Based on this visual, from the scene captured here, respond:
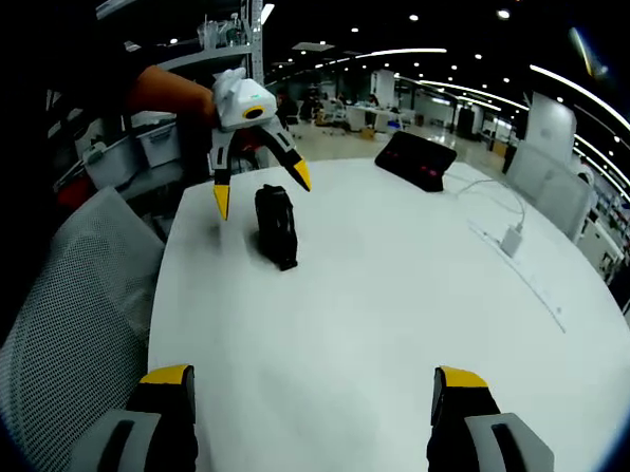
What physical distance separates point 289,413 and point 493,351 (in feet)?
0.777

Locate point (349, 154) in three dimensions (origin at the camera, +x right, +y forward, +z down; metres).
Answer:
(0.460, 2.877, -1.108)

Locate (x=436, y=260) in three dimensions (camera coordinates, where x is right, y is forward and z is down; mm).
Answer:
(180, 298, 33)

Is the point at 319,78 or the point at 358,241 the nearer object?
the point at 358,241

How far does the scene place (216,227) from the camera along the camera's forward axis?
0.381 meters

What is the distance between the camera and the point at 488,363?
0.164 metres

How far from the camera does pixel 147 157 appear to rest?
101.8 centimetres

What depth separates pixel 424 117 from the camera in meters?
4.431

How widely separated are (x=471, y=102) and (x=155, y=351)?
6.212 metres

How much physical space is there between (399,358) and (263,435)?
14.8 cm

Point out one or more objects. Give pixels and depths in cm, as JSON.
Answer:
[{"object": "tape measure", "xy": [274, 223], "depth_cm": 29.2}]

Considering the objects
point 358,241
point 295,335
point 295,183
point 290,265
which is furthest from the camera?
point 295,183

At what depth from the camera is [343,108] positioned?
4081 mm

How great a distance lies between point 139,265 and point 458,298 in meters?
0.478

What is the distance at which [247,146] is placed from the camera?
32.2 centimetres

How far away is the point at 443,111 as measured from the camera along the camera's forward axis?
13.616ft

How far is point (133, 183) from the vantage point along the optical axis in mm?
1011

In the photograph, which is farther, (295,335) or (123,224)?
(123,224)
